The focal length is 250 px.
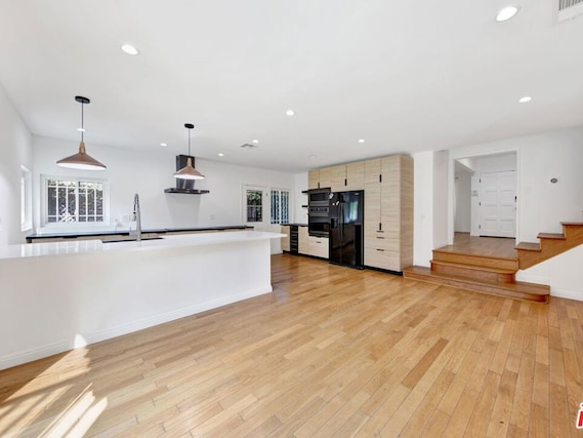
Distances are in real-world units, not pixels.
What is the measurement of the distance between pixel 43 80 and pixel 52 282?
195 cm

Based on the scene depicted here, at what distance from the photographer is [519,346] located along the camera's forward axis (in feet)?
7.73

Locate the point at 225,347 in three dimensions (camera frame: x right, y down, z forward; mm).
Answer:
(-632, 1242, 2433)

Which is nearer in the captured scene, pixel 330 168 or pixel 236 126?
pixel 236 126

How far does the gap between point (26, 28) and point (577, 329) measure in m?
5.66

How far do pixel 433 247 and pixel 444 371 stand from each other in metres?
3.57

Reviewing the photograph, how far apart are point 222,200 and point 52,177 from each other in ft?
10.3

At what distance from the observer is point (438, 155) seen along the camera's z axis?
5.15 m

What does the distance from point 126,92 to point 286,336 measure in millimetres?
3082

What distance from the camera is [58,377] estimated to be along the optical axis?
204 cm

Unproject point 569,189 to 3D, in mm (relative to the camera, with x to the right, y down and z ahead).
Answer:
(4543, -486, 3943)

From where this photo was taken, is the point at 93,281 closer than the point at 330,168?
Yes

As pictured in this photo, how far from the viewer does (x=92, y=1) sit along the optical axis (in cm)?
153

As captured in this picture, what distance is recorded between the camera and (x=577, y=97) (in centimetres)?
274

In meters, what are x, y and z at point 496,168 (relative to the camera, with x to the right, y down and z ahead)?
(6.16, -1.51, 7.30)

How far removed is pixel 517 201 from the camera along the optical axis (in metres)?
4.45

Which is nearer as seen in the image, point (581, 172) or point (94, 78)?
point (94, 78)

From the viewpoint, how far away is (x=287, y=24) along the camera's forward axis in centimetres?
167

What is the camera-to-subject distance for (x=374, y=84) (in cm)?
244

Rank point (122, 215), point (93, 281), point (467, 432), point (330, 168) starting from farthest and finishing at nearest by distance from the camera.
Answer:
point (330, 168), point (122, 215), point (93, 281), point (467, 432)

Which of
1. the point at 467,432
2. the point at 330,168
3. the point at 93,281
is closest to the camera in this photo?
the point at 467,432

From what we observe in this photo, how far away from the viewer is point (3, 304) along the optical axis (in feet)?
7.24

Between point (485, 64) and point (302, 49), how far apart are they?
1576 millimetres
